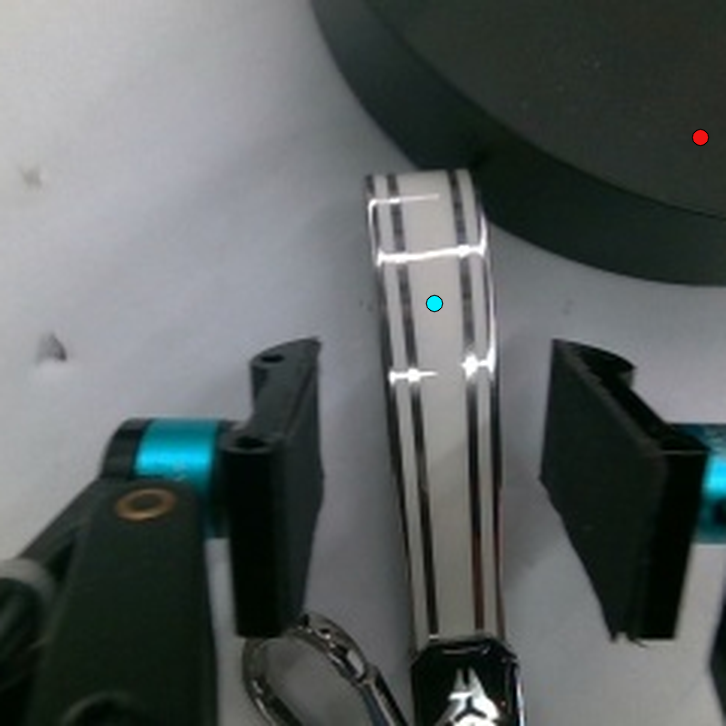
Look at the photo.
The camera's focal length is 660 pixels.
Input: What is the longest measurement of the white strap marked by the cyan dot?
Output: Roughly 3 inches at its longest.
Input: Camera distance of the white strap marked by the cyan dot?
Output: Around 4 inches.
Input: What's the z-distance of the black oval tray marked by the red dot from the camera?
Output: Maybe 5 inches.
